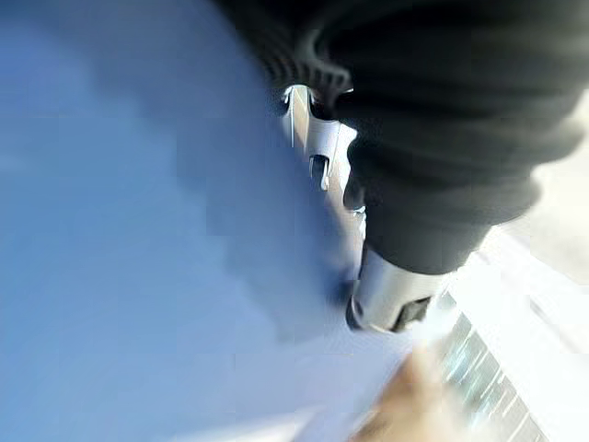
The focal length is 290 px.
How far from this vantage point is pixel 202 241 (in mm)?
83

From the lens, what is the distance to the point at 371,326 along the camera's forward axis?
90 millimetres

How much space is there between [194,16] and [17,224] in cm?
5.9

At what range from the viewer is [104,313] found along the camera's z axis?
109 millimetres

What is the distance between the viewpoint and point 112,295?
0.083 metres

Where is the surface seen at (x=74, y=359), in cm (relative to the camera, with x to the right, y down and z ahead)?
(-8.2, 4.5, 10.4)

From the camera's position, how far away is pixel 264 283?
0.097 metres

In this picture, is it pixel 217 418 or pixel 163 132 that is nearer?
pixel 163 132

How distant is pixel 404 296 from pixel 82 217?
0.270ft

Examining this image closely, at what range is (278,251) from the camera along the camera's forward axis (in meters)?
0.095

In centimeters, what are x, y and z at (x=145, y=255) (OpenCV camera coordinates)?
(-4.2, 0.5, 7.7)

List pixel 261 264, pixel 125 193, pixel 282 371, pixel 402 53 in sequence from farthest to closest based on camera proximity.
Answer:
1. pixel 282 371
2. pixel 261 264
3. pixel 125 193
4. pixel 402 53

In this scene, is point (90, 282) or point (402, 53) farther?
point (90, 282)

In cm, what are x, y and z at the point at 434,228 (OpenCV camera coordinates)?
(2.9, -0.2, 6.2)

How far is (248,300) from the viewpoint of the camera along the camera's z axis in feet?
0.318

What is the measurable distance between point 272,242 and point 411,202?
0.047 m

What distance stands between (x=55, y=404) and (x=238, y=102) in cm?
12.6

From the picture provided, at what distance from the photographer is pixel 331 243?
0.330 ft

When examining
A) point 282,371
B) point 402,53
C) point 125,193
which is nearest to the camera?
point 402,53

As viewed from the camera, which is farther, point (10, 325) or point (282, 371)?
point (282, 371)

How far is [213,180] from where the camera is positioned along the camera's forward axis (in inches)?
3.09

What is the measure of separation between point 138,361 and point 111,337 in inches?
1.43

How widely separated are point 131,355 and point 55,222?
0.055 meters
